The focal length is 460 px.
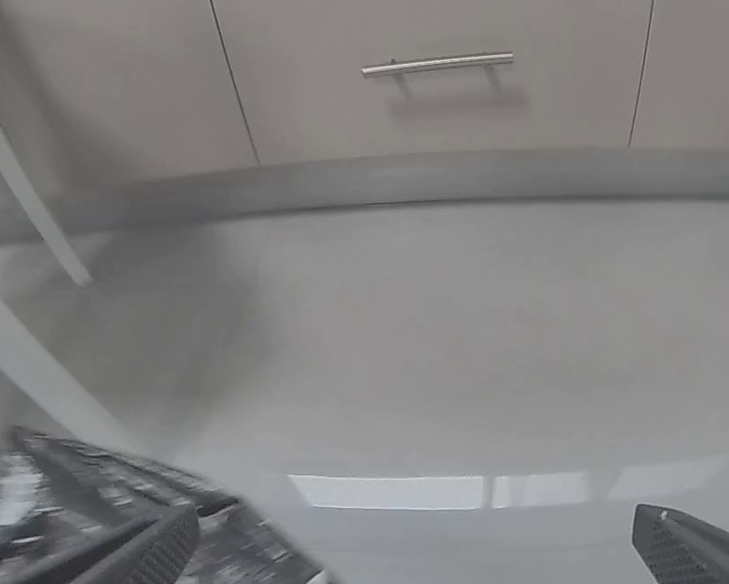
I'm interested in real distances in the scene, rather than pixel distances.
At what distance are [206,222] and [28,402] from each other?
36.1cm

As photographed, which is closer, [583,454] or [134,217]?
[583,454]

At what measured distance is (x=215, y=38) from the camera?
0.45m

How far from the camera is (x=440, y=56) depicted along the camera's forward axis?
0.44 m

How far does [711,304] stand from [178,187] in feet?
2.40

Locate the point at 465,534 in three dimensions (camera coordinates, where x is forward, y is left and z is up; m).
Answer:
(0.326, -0.076, -0.189)

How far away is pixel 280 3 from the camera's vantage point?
1.368 feet

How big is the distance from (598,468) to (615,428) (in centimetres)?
4.3

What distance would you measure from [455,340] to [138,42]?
1.583 feet

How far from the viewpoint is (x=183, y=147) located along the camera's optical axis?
55.1cm

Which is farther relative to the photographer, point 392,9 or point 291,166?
point 291,166

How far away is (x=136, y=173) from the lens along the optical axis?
585mm

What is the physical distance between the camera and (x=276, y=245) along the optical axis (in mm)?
624

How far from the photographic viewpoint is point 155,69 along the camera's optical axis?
47.9 cm

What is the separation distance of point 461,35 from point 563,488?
435mm

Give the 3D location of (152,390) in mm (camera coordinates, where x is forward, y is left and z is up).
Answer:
(477, 233, -107)

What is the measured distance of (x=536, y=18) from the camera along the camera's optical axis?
39.4 cm

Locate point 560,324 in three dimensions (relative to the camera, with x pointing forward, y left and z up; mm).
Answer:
(452, -204, -35)

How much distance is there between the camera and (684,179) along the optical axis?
1.806ft

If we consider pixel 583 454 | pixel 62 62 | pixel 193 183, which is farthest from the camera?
pixel 193 183

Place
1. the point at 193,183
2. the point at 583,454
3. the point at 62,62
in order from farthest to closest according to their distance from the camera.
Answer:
the point at 193,183
the point at 62,62
the point at 583,454

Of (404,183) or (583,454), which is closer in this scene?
(583,454)

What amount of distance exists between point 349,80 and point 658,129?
1.185 feet
